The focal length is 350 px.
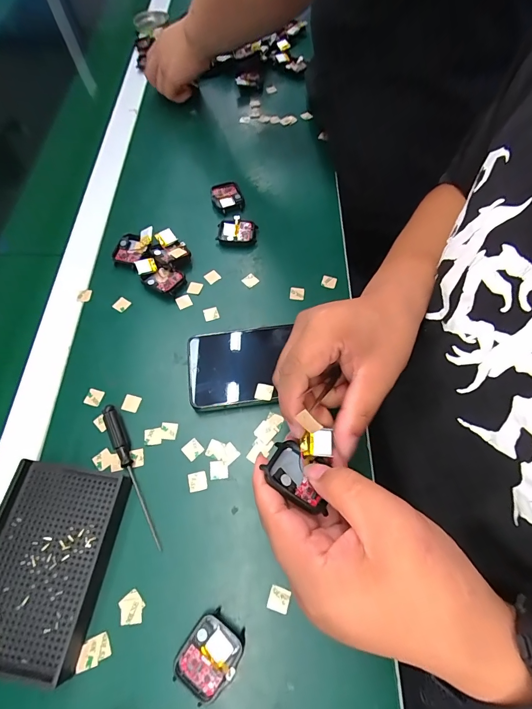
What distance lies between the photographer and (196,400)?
0.326 metres

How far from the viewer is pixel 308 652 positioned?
25.3 cm

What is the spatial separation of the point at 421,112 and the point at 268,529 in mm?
454

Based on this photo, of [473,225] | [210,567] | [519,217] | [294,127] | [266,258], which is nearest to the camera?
[519,217]

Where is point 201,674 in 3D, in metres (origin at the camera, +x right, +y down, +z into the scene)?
(-0.044, 0.221, 0.242)

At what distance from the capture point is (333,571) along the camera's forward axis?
17.2 centimetres

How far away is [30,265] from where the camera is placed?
1.433ft

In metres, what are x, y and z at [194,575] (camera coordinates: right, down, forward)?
(-0.057, 0.175, 0.278)

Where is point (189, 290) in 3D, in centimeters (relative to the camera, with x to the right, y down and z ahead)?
(-8.7, -7.3, 39.7)

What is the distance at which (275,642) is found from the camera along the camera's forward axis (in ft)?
0.842

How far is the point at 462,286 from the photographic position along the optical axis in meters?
0.246

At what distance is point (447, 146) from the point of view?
0.407 meters

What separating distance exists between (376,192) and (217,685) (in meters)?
0.545

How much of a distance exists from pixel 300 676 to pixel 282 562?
13.5 centimetres

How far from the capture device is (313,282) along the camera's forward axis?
1.316 feet

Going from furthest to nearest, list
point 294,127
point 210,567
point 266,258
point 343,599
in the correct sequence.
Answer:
point 294,127 → point 266,258 → point 210,567 → point 343,599

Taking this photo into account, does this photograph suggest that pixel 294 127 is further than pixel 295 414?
Yes

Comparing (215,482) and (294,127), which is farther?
(294,127)

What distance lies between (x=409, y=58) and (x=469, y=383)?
33.9 cm

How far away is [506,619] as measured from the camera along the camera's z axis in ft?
0.535

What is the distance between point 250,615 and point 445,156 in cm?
51.0

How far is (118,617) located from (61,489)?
0.354ft

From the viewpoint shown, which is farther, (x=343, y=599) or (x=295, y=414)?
(x=295, y=414)
